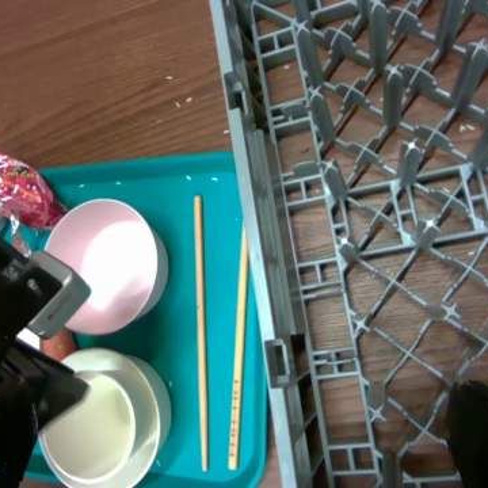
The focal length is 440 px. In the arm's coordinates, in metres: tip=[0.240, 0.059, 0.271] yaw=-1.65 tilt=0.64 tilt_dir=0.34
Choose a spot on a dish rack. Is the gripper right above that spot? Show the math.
Dish rack: at (248, 190)
Going straight down, the gripper lands at: (340, 333)
Error right in the image ~ -0.051 m
Error up in the image ~ 0.098 m
Image right, in the arm's axes = (cos(yaw), sin(yaw)) = (cos(-1.65), sin(-1.65)) = (-0.079, -0.997)
Image up, in the arm's axes = (-sin(yaw), cos(yaw)) = (0.997, -0.079)
Move = error right * image right + error up * image up = -0.051 * (-0.079, -0.997) + 0.098 * (0.997, -0.079) = (0.102, 0.043) m
Target = tip + move = (0.240, 0.059) + (0.102, 0.043) = (0.342, 0.102) m
Distance to move = sqrt(0.102**2 + 0.043**2) = 0.111 m
Lined up (within 0.02 m)? 0.111 >= 0.02, so no
